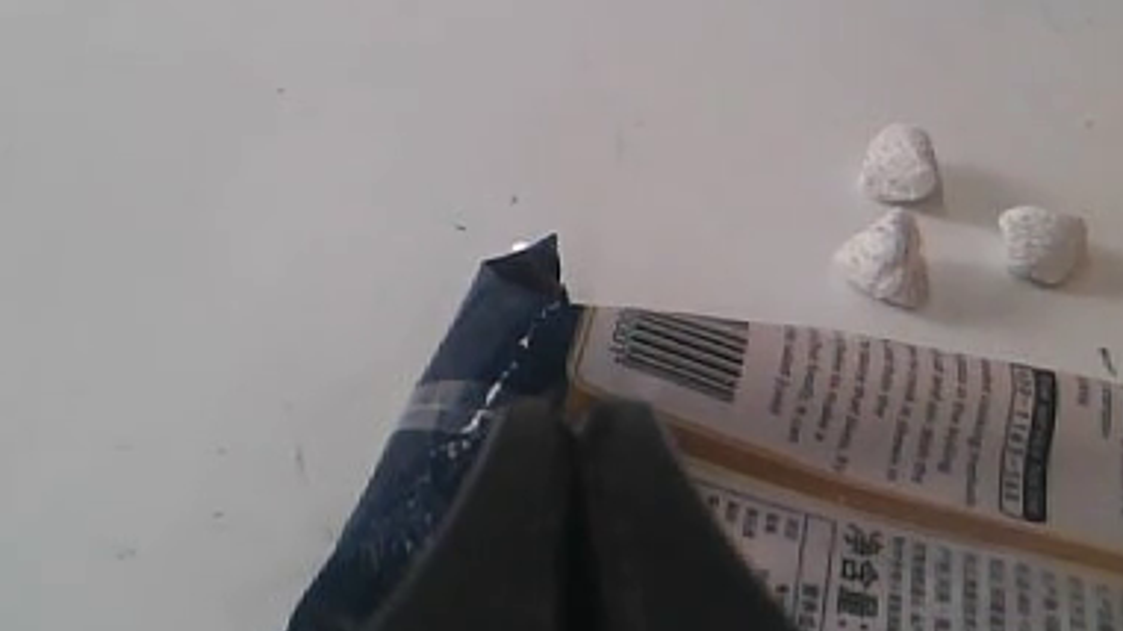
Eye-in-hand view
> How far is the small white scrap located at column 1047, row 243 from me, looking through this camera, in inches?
12.5 in
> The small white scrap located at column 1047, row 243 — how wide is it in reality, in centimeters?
1.7 cm
